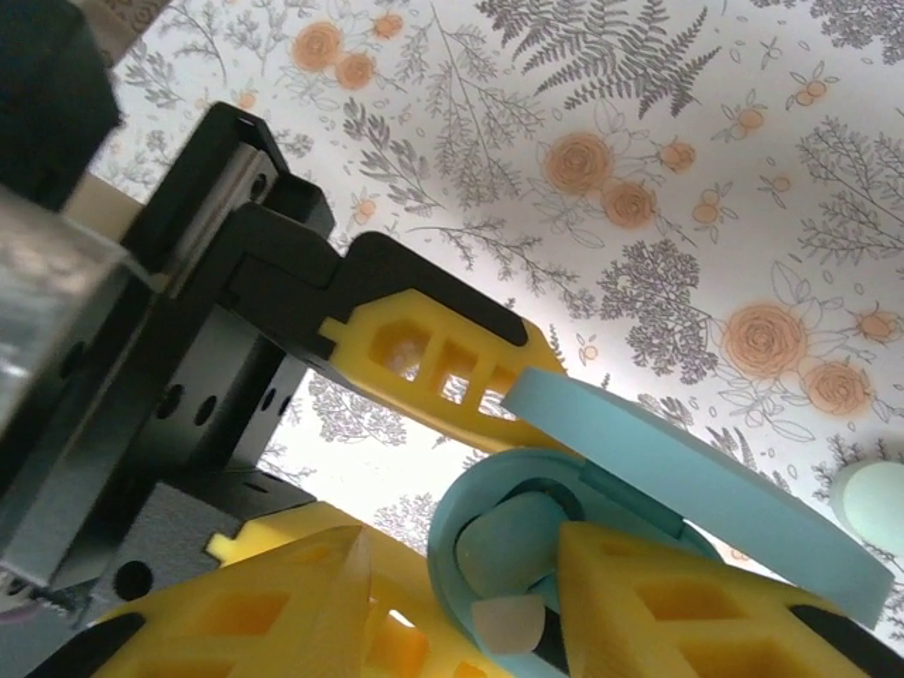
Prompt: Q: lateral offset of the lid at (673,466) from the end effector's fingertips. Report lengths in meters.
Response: Right 0.028 meters

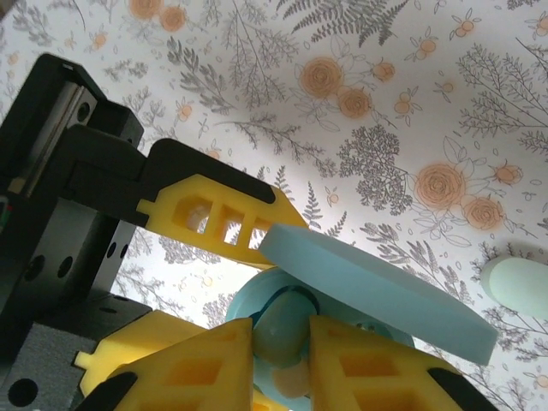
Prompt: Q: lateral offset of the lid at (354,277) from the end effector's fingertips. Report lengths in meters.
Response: Right 0.014 meters

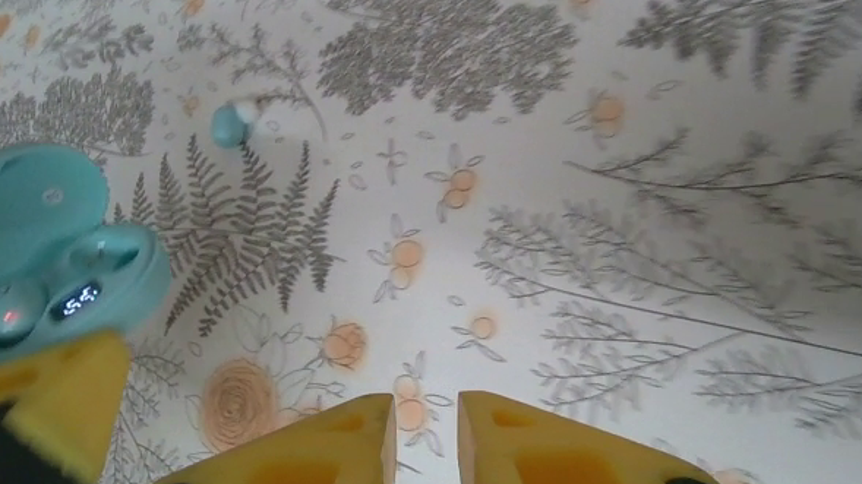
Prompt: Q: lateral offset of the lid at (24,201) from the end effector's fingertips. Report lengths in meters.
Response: Left 0.125 meters

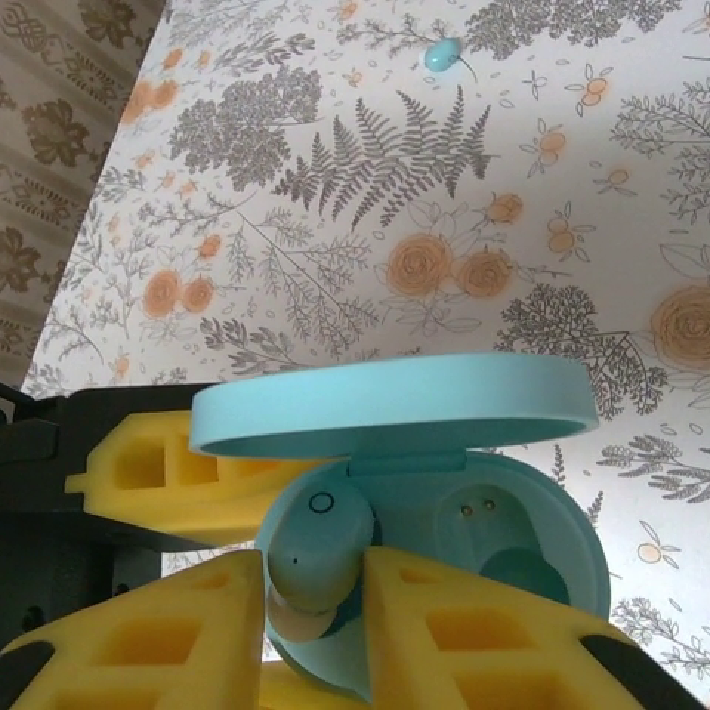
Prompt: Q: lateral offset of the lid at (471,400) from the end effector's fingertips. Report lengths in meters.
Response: Right 0.017 meters

